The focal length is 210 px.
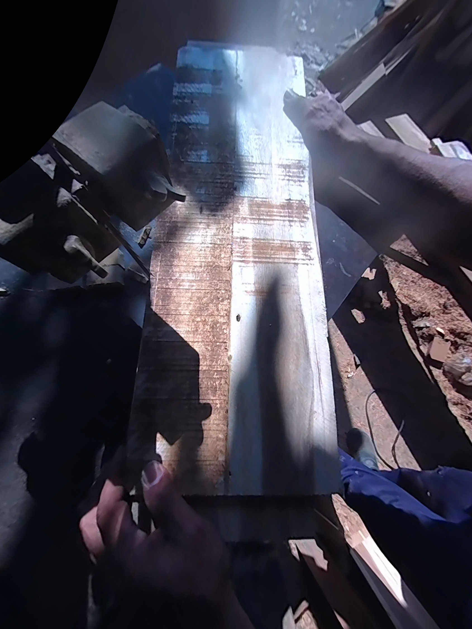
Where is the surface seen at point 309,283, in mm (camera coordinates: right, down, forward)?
(84, -35, 239)

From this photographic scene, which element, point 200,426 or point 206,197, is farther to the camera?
point 206,197

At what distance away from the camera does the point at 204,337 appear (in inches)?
8.61

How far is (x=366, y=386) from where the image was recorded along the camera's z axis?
1087 mm

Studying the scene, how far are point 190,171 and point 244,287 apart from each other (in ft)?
0.58

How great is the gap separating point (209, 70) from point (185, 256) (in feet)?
1.07

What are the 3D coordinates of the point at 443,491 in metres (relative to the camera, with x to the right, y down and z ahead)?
(0.583, 0.497, 0.585)

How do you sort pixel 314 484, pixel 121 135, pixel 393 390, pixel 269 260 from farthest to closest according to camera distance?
pixel 393 390 > pixel 269 260 > pixel 314 484 > pixel 121 135

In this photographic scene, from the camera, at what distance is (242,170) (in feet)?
0.91

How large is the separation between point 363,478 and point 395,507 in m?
0.11

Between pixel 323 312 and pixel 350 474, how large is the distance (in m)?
0.69

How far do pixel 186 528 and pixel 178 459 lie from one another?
0.05 metres

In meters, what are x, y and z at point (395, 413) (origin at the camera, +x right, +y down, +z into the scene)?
(0.807, 0.501, 1.055)

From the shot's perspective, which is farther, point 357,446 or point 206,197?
point 357,446

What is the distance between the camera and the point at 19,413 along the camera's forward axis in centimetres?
21.8

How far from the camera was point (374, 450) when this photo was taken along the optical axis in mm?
981

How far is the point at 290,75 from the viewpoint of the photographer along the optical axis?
0.33 m

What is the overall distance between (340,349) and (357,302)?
0.30 m

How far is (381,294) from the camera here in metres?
1.21

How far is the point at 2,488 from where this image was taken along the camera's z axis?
202 mm

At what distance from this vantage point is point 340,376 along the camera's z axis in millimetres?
1093

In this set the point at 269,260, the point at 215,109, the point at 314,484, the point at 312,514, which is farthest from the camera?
the point at 312,514

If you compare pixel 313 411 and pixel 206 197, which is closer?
pixel 313 411
